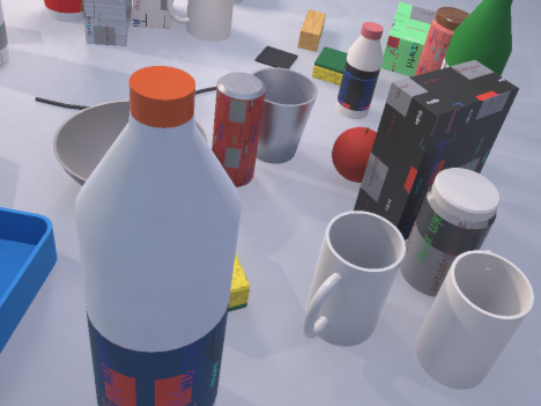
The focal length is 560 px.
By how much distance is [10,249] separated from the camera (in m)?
0.580

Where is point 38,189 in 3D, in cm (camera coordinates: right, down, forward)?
(-24.9, -1.7, 64.7)

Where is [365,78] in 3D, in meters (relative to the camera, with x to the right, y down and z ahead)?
(0.138, -0.179, 0.780)

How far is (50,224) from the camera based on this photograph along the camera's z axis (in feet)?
1.813

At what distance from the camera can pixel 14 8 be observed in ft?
3.061

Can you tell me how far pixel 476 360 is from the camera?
486 mm

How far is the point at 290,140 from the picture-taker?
70.1 centimetres

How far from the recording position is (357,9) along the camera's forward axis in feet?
3.720

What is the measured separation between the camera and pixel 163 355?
1.138 ft

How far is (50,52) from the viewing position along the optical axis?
2.794ft

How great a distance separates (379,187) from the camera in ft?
2.025
